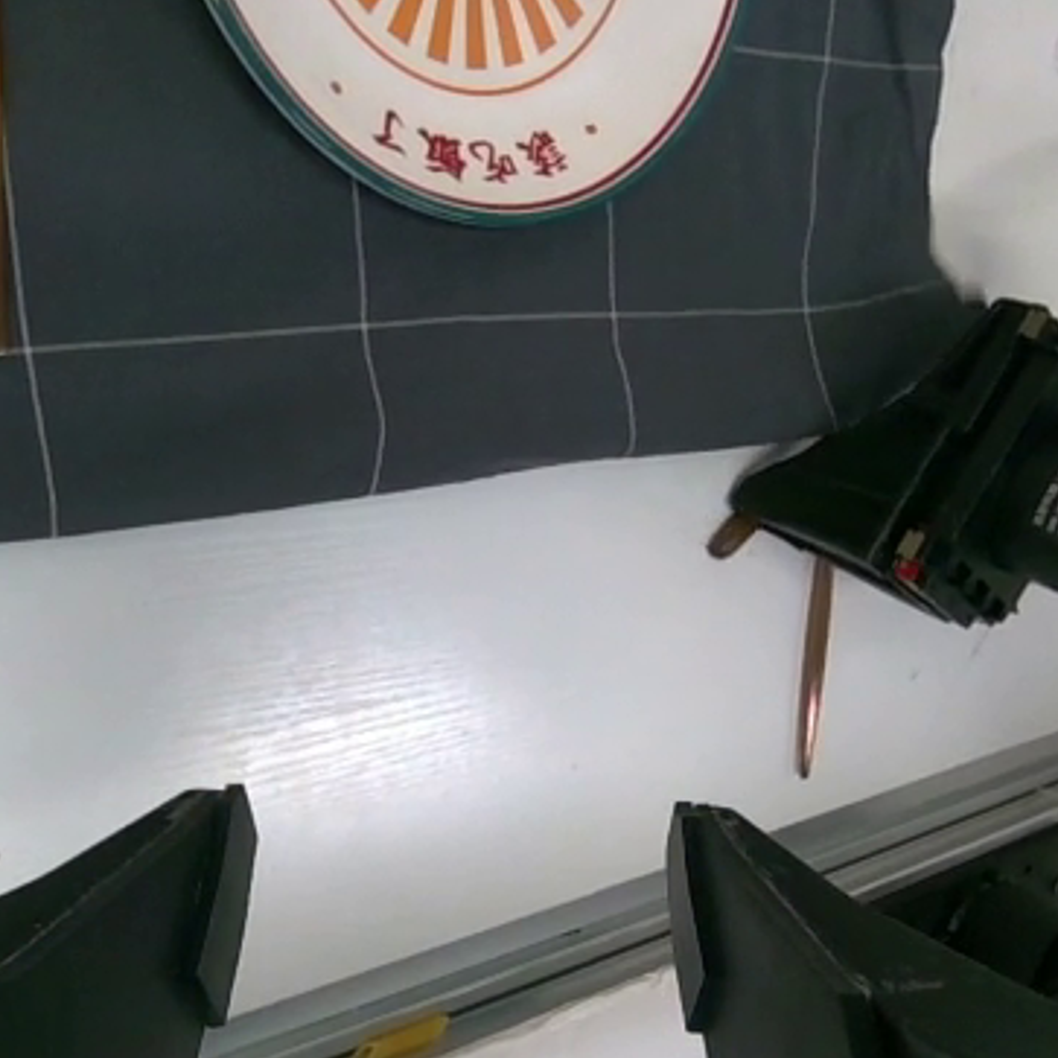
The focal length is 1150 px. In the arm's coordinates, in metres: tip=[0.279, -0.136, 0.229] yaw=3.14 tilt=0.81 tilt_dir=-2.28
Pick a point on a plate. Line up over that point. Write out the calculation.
Plate: at (488, 103)
Going straight down, the gripper lands at: (46, 563)
Offset right in the picture ≈ 0.140 m
Offset up in the picture ≈ 0.131 m
Picture right, in the arm's axes = (cos(yaw), sin(yaw)) = (cos(3.14), sin(3.14)) = (-1.000, 0.002)
Picture up, in the arm's axes = (-sin(yaw), cos(yaw)) = (-0.002, -1.000)
Move = offset right * picture right + offset up * picture up = 0.140 * (-1.000, 0.002) + 0.131 * (-0.002, -1.000) = (-0.140, -0.131) m
Goal = tip + move = (0.279, -0.136) + (-0.140, -0.131) = (0.139, -0.267) m
Length of the move = sqrt((-0.140)^2 + (-0.131)^2) = 0.192 m
Lined up before moving (within 0.02 m)? 0.192 >= 0.02, so no
